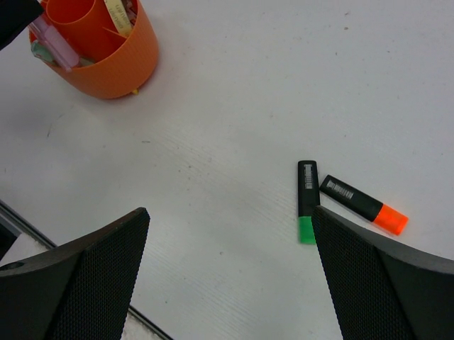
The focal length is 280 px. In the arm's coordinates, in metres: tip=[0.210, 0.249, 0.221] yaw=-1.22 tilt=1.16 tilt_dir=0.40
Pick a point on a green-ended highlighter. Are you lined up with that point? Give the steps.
Green-ended highlighter: pixel (306, 202)
Where the gripper would land, going straight down: (253, 235)
Error right in the picture ≈ 0.067 m
Error up in the picture ≈ 0.038 m
Picture right, in the arm's axes = (cos(yaw), sin(yaw)) = (cos(-1.22), sin(-1.22)) = (0.344, -0.939)
Picture up, in the arm's axes = (-sin(yaw), cos(yaw)) = (0.939, 0.344)
Move = error right × picture right + error up × picture up = 0.067 × (0.344, -0.939) + 0.038 × (0.939, 0.344) = (0.059, -0.050) m
New position = tip + move = (0.210, 0.249) + (0.059, -0.050) = (0.269, 0.199) m
Distance to move = √(0.059² + (-0.050)²) = 0.077 m
Lined up (within 0.02 m)? 0.077 ≥ 0.02, so no
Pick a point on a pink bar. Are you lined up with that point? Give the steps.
Pink bar: pixel (51, 41)
Where the gripper would land, going straight down: (253, 235)
Error right in the picture ≈ -0.220 m
Error up in the picture ≈ 0.211 m
Picture right, in the arm's axes = (cos(yaw), sin(yaw)) = (cos(-1.22), sin(-1.22)) = (0.344, -0.939)
Picture up, in the arm's axes = (-sin(yaw), cos(yaw)) = (0.939, 0.344)
Move = error right × picture right + error up × picture up = -0.220 × (0.344, -0.939) + 0.211 × (0.939, 0.344) = (0.122, 0.279) m
New position = tip + move = (0.210, 0.249) + (0.122, 0.279) = (0.332, 0.528) m
Distance to move = √(0.122² + 0.279²) = 0.305 m
Lined up (within 0.02 m)? 0.305 ≥ 0.02, so no
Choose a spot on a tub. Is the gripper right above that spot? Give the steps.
Tub: pixel (106, 64)
Where the gripper would land, going straight down: (253, 235)
Error right in the picture ≈ -0.169 m
Error up in the picture ≈ 0.199 m
Picture right, in the arm's axes = (cos(yaw), sin(yaw)) = (cos(-1.22), sin(-1.22)) = (0.344, -0.939)
Picture up, in the arm's axes = (-sin(yaw), cos(yaw)) = (0.939, 0.344)
Move = error right × picture right + error up × picture up = -0.169 × (0.344, -0.939) + 0.199 × (0.939, 0.344) = (0.129, 0.227) m
New position = tip + move = (0.210, 0.249) + (0.129, 0.227) = (0.339, 0.476) m
Distance to move = √(0.129² + 0.227²) = 0.261 m
Lined up (within 0.02 m)? 0.261 ≥ 0.02, so no
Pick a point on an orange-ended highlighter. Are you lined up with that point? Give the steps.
Orange-ended highlighter: pixel (363, 205)
Where the gripper would land, going straight down: (253, 235)
Error right in the picture ≈ 0.134 m
Error up in the picture ≈ 0.032 m
Picture right, in the arm's axes = (cos(yaw), sin(yaw)) = (cos(-1.22), sin(-1.22)) = (0.344, -0.939)
Picture up, in the arm's axes = (-sin(yaw), cos(yaw)) = (0.939, 0.344)
Move = error right × picture right + error up × picture up = 0.134 × (0.344, -0.939) + 0.032 × (0.939, 0.344) = (0.076, -0.115) m
New position = tip + move = (0.210, 0.249) + (0.076, -0.115) = (0.286, 0.134) m
Distance to move = √(0.076² + (-0.115)²) = 0.138 m
Lined up (within 0.02 m)? 0.138 ≥ 0.02, so no
